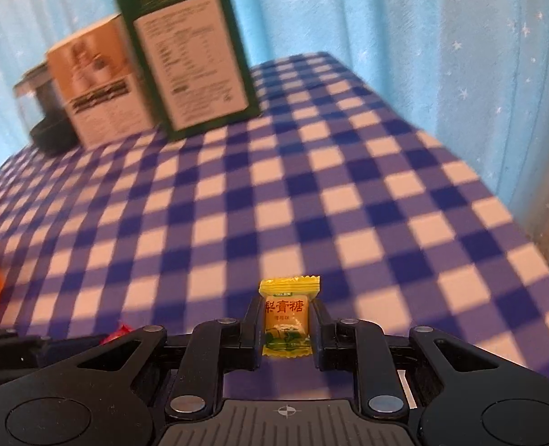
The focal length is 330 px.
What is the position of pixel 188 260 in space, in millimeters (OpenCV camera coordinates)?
(-67, 29, 257)

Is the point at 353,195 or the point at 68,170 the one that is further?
the point at 68,170

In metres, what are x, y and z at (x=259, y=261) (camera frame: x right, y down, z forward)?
(-0.011, 0.027, 0.241)

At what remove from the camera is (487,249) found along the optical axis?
200 mm

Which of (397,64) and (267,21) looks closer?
(267,21)

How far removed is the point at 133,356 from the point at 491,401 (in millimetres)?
80

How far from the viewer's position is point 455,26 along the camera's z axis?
20.35 inches

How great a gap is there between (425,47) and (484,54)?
128mm

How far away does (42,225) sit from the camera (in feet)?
1.142

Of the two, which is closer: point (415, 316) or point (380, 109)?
point (415, 316)

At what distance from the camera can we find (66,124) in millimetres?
492

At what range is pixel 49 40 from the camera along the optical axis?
0.635 meters

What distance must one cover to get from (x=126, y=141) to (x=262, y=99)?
0.685ft

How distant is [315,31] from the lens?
57.9 cm

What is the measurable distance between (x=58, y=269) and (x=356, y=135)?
328 mm

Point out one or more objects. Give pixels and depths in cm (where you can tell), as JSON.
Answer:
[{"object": "red candy", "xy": [118, 331]}, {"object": "yellow wrapped candy", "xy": [288, 322], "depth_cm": 13.2}]

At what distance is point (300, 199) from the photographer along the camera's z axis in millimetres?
279

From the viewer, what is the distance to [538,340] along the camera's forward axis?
0.144 m
